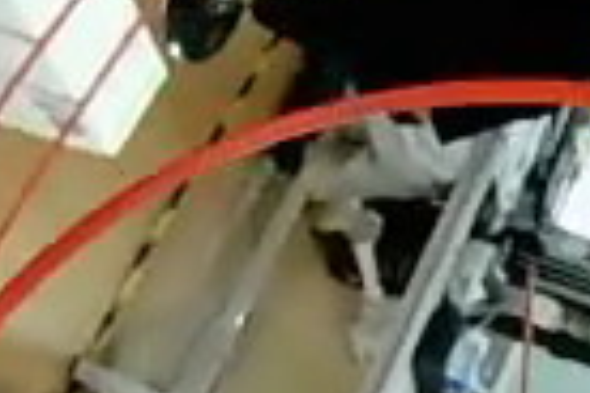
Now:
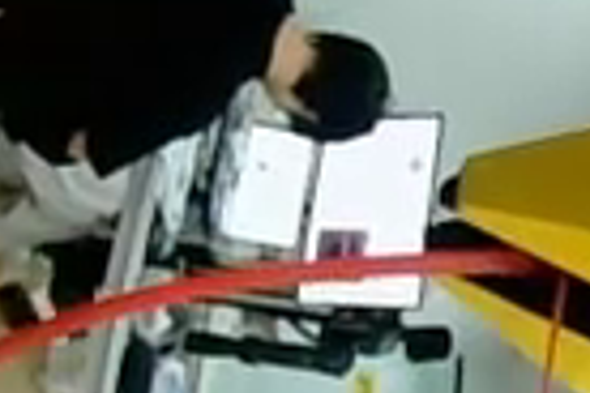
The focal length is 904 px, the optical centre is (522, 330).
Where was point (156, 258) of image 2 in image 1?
[482, 233]
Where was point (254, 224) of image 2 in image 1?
[586, 220]
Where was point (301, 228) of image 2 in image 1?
out of view
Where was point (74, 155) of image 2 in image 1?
[417, 116]
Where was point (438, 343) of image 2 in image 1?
out of view
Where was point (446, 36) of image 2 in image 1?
out of view
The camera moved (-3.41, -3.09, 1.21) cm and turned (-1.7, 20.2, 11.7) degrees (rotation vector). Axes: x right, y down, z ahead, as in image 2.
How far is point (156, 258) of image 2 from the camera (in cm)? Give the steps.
In image 1: (482, 233)
Lens distortion: too large to triangulate
Depth: about 197.8 cm
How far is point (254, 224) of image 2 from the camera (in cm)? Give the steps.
In image 1: (586, 220)
Lens distortion: too large to triangulate
Depth: about 245.7 cm
